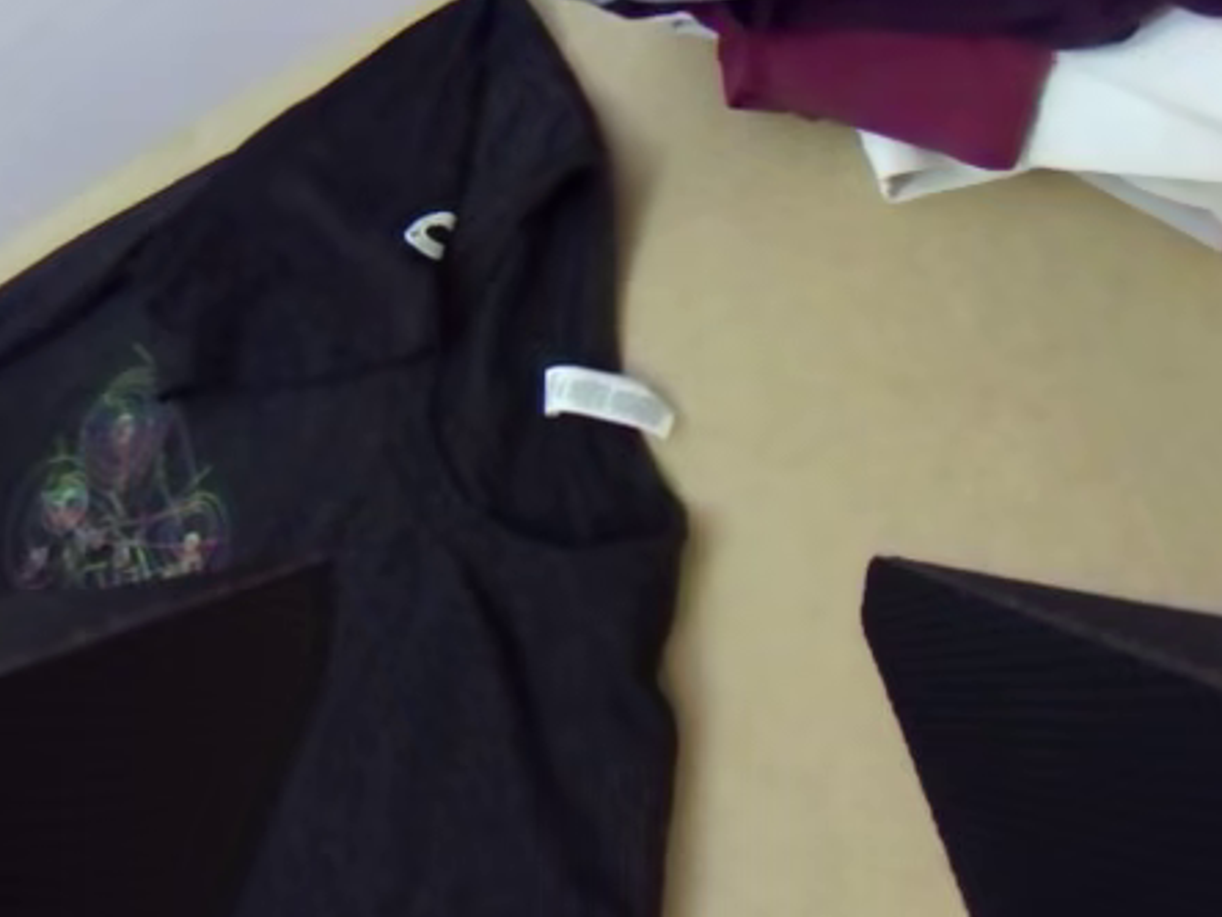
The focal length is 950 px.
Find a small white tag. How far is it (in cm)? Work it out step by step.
Location: (582, 392)
Edge pixels: (545, 387), (672, 413)
Apparent size = sqrt((672 - 545)**2 + (413 - 387)**2) = 130 px
Real size ~ 4.6 cm
Distance = focal length * real size / apparent size = 950 * 4.6 / 130 = 33.6 cm
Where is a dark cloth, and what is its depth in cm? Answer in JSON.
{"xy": [939, 92], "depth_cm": 28.9}
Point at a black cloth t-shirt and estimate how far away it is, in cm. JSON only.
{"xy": [232, 397], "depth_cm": 40.7}
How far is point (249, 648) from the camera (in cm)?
8.1
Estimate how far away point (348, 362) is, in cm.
38.8
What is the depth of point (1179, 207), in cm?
28.4
